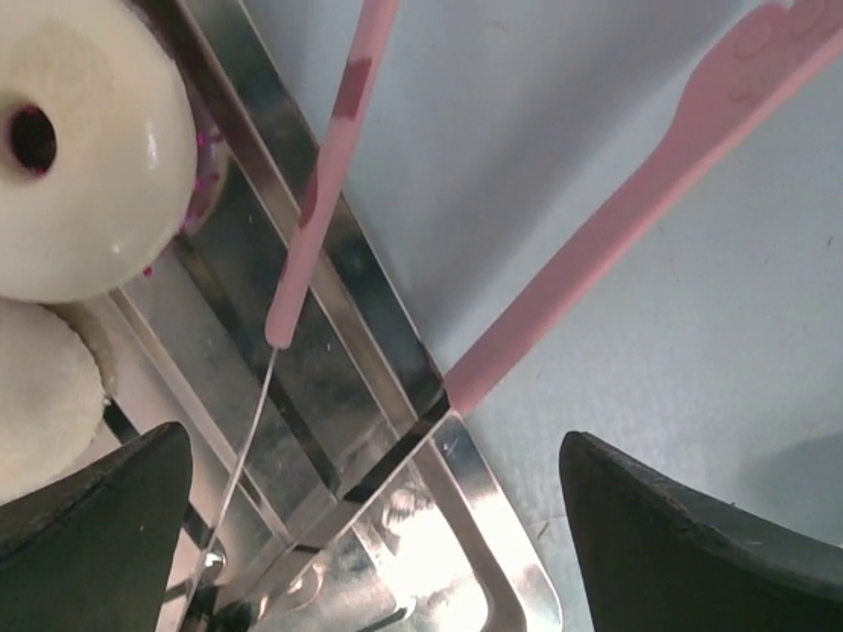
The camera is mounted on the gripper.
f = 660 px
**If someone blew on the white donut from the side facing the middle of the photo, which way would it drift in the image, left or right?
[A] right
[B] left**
[B] left

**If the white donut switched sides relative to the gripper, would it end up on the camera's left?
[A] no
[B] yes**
[A] no

